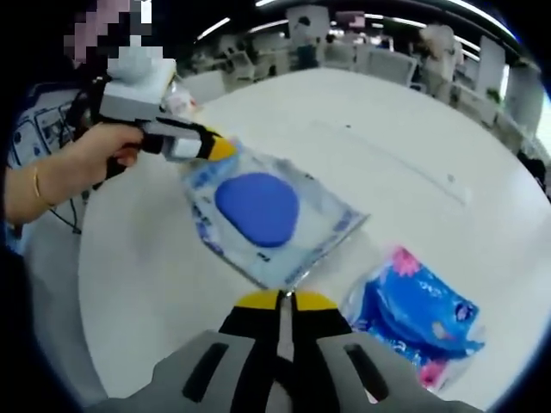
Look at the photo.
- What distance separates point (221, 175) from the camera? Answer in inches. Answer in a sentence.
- From the lens, point (221, 175) is about 9 inches away.
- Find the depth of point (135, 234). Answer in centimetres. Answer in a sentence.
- From where the picture was taken, point (135, 234) is about 20 centimetres away.
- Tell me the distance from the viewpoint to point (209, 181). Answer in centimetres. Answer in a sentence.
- Looking through the camera, point (209, 181) is about 22 centimetres away.
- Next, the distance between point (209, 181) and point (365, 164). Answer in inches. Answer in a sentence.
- The actual distance between point (209, 181) and point (365, 164) is close to 8 inches.
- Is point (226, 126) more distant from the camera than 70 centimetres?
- nope
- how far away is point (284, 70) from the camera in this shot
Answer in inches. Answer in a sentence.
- The z-distance from the camera to point (284, 70) is 122 inches.
